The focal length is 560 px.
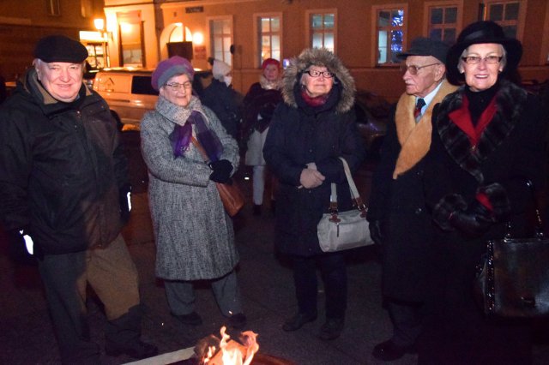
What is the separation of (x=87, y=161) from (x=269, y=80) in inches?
174

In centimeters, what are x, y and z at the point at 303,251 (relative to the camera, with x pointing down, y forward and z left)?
(50, 404, -21)

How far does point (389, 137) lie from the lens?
3754mm

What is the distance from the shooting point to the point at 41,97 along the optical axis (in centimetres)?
329

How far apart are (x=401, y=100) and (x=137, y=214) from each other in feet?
16.3

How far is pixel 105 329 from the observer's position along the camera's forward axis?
3994 millimetres

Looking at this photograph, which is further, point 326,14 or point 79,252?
point 326,14

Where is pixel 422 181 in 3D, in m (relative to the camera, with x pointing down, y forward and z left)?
(-0.01, 3.38, -0.89)

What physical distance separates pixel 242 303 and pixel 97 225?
1.73 m

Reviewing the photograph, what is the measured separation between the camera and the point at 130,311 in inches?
152

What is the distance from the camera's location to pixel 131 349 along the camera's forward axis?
156 inches

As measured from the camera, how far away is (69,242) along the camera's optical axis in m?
3.43

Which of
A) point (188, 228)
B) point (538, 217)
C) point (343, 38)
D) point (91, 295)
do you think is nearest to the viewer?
point (538, 217)

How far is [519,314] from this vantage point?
282 cm

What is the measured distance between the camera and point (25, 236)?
10.6 feet

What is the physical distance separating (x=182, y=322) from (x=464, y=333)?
89.5 inches

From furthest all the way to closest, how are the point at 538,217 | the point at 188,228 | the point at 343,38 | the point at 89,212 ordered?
the point at 343,38 > the point at 188,228 > the point at 89,212 > the point at 538,217

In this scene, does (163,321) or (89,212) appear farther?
(163,321)

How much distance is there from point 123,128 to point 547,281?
1437cm

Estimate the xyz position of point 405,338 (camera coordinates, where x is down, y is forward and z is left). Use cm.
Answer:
(110, 392, -92)

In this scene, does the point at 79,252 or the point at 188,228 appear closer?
the point at 79,252

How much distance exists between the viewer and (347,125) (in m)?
4.06

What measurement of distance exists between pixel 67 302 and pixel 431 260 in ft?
7.59
